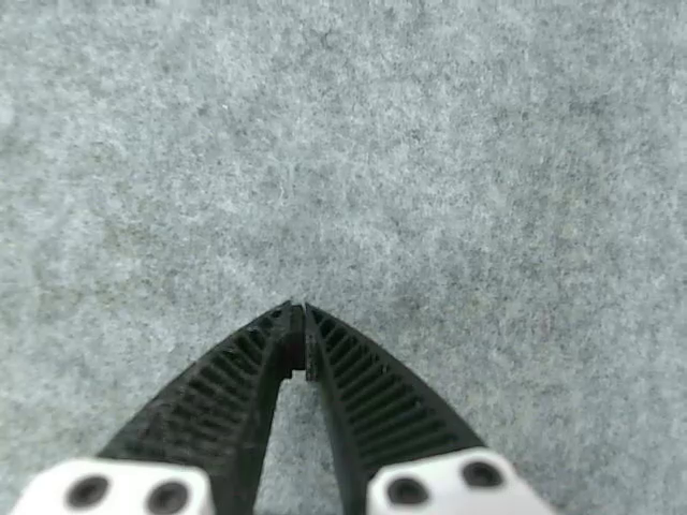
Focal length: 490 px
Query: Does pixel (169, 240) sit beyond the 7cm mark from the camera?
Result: yes
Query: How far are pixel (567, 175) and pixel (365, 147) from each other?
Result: They're about 6.4cm apart.
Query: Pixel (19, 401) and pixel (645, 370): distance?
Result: It comes to 18.3cm.
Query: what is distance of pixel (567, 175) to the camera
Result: Somewhere near 15.3cm.
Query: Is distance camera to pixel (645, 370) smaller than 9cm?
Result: no
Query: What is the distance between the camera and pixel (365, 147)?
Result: 14.6cm or so.
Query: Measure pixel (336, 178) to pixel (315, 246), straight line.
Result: About 2.1cm.
